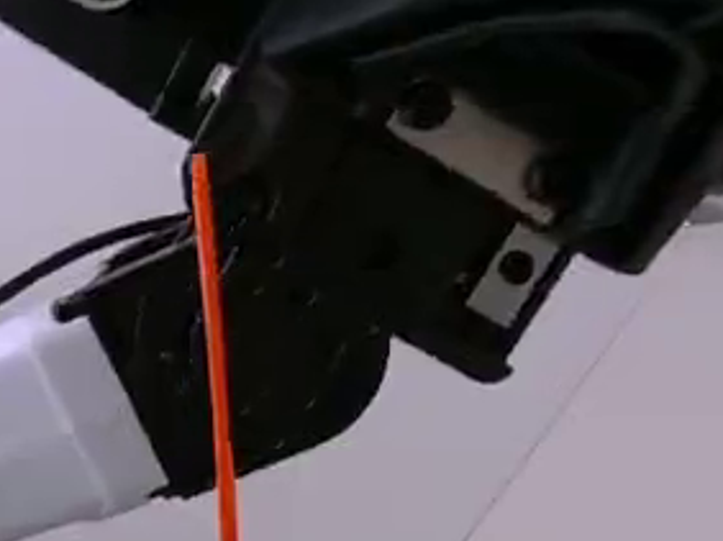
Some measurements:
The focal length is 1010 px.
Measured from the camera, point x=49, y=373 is 0.23m away.
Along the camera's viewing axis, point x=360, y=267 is 0.17m out.
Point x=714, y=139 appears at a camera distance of 0.11m.
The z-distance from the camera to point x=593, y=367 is 0.89m.
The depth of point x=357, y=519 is 0.84m.
